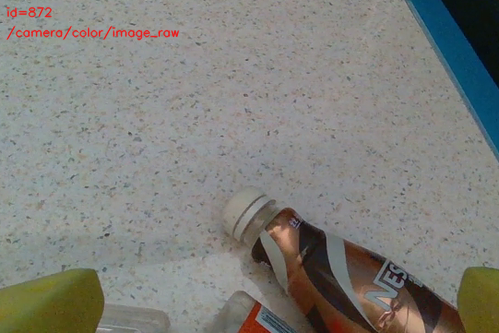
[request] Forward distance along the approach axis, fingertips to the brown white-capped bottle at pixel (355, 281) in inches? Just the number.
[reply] 2.4
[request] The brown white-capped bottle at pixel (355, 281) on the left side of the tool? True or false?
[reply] False
